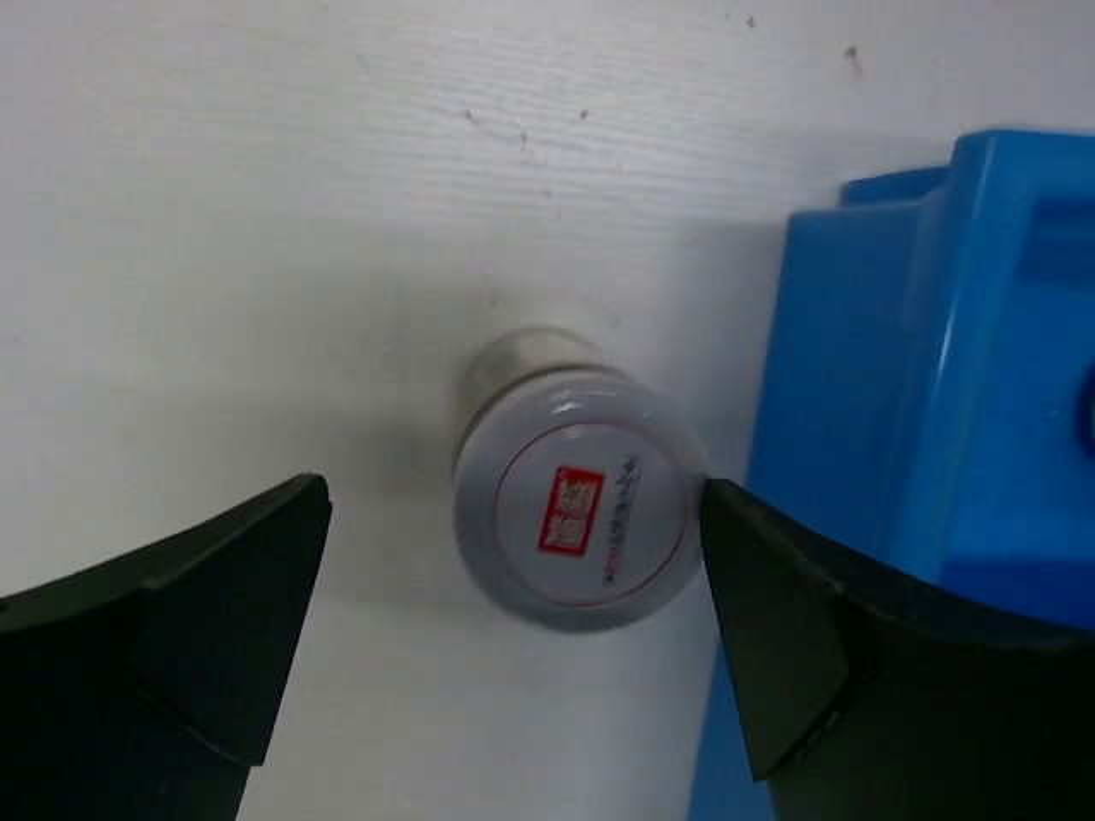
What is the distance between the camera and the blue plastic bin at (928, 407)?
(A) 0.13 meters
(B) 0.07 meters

(A) 0.13 meters

